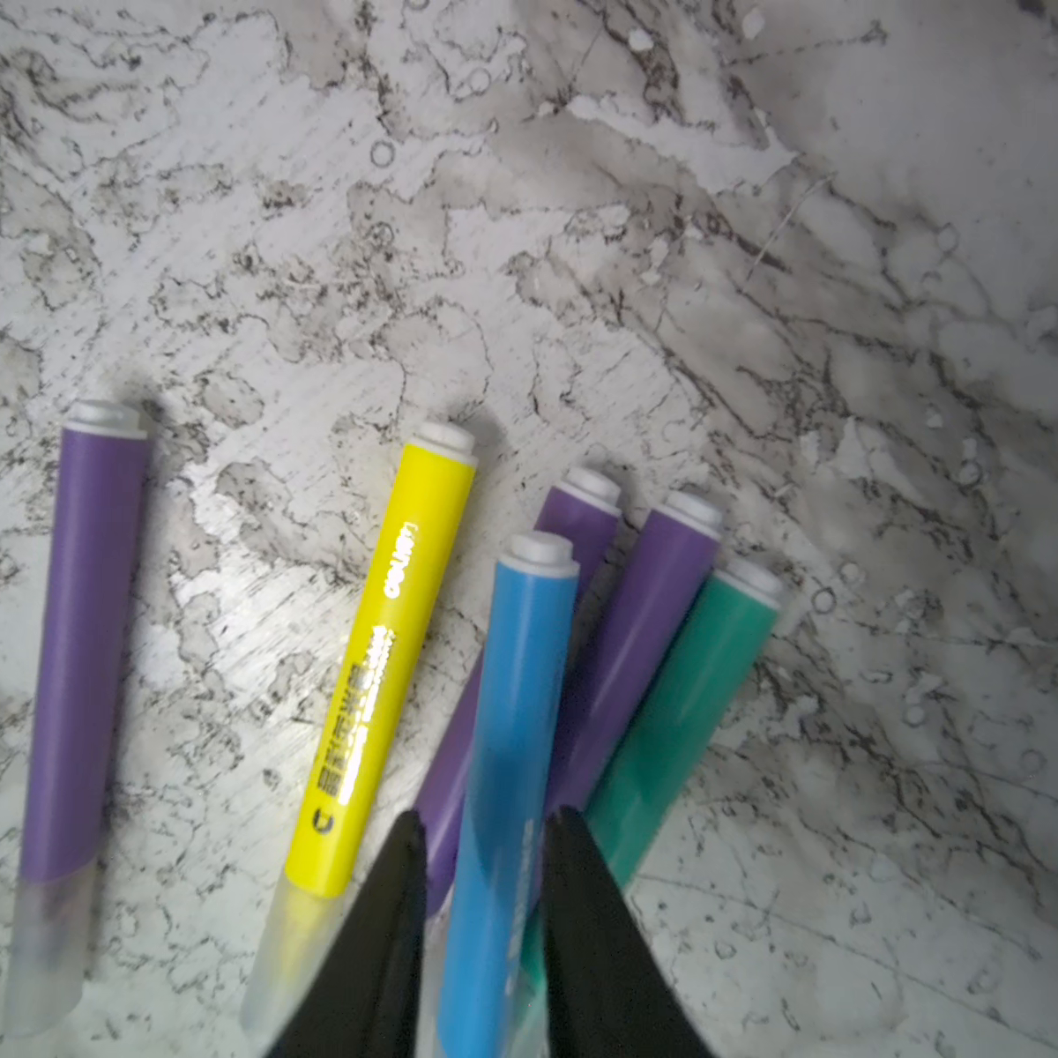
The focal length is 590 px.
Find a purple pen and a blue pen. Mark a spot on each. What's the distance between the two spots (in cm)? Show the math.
Purple pen: at (103, 446), depth: about 12.2 cm
Blue pen: at (539, 570), depth: about 10.5 cm
Difference in the image plane: about 9.1 cm
Depth difference = 12.2 - 10.5 = 1.7 cm
Total distance = sqrt(difference in the image plane^2 + depth difference^2) = sqrt(9.1^2 + 1.7^2) = 9.3 cm
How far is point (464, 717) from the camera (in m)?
0.131
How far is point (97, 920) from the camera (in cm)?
14.5
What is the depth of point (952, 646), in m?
0.134
